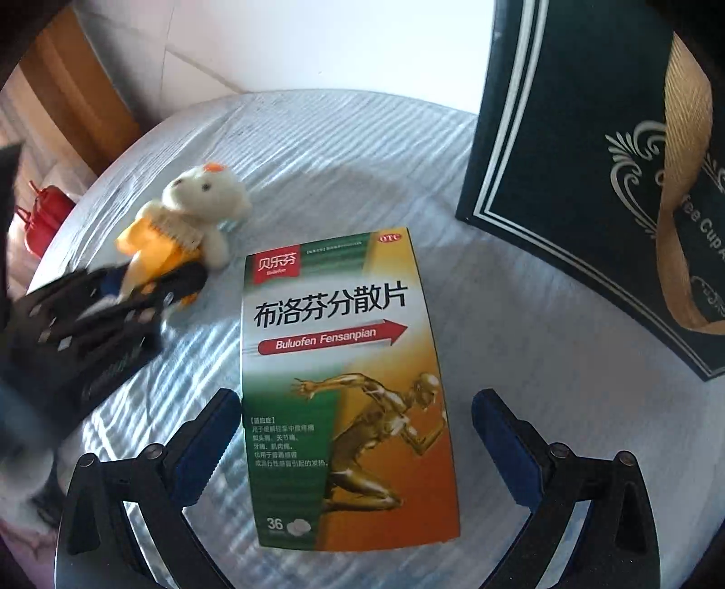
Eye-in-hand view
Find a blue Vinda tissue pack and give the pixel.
Not found
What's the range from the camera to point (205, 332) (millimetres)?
136
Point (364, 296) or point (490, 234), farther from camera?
point (490, 234)
